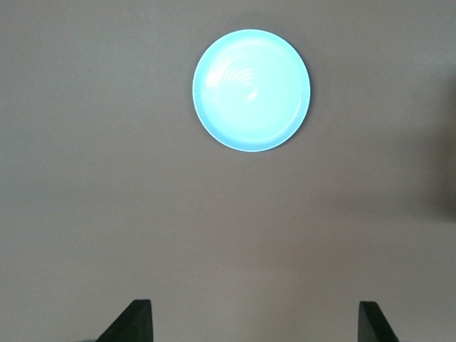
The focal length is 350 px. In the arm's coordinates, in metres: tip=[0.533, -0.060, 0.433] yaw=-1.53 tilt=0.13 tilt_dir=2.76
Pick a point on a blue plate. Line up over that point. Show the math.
Blue plate: pixel (251, 87)
Where the gripper would land: (285, 171)
Offset right in the picture ≈ -0.051 m
Offset up in the picture ≈ 0.136 m
Picture right, in the arm's axes = (cos(yaw), sin(yaw)) = (cos(-1.53), sin(-1.53)) = (0.041, -0.999)
Picture up, in the arm's axes = (-sin(yaw), cos(yaw)) = (0.999, 0.041)
Move = offset right × picture right + offset up × picture up = -0.051 × (0.041, -0.999) + 0.136 × (0.999, 0.041) = (0.134, 0.057) m
Target = tip + move = (0.533, -0.060) + (0.134, 0.057) = (0.667, -0.003) m
Length of the move = √(0.134² + 0.057²) = 0.146 m
Lined up before moving (within 0.02 m)? 0.146 ≥ 0.02, so no
